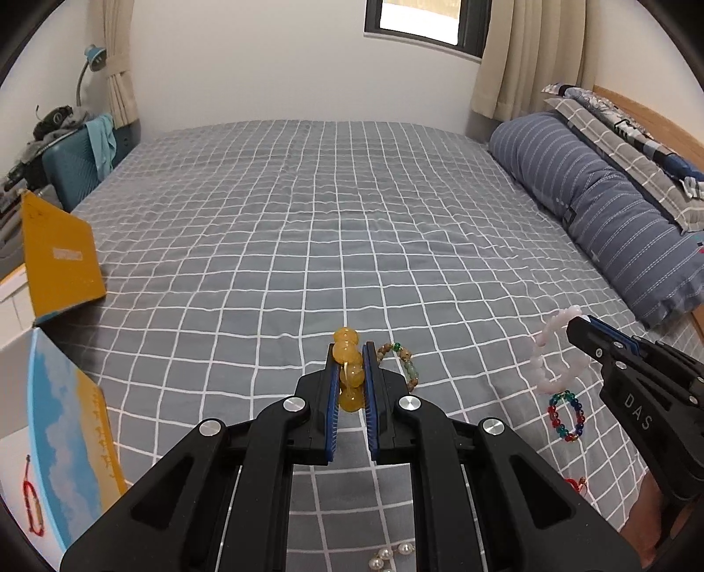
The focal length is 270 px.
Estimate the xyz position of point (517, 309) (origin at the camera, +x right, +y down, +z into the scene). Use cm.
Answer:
(24.1, 2.9, 33.8)

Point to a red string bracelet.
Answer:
(33, 505)

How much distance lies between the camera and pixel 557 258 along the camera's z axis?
1.527 feet

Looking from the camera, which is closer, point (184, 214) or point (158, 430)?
point (158, 430)

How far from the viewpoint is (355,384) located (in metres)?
0.100

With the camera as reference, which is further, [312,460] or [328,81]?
[328,81]

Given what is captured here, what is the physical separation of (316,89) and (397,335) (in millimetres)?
975

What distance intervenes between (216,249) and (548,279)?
1.910 feet

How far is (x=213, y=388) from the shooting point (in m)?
0.225

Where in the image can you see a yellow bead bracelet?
[347, 374]

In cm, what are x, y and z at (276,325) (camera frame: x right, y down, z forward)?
(-8.2, 4.1, 29.3)

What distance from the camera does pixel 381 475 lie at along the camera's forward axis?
0.184 metres

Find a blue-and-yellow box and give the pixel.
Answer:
(66,440)

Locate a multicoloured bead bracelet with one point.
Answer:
[567,416]

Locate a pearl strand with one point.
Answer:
(389, 557)

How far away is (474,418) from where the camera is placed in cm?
22.3

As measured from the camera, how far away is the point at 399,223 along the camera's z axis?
49.5cm

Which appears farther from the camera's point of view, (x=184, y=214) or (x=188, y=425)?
(x=184, y=214)

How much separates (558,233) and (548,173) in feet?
0.616

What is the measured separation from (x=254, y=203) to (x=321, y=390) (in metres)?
0.513

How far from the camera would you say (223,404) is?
0.215 m

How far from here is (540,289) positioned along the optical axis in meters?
0.382

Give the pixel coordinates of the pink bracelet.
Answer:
[550, 361]
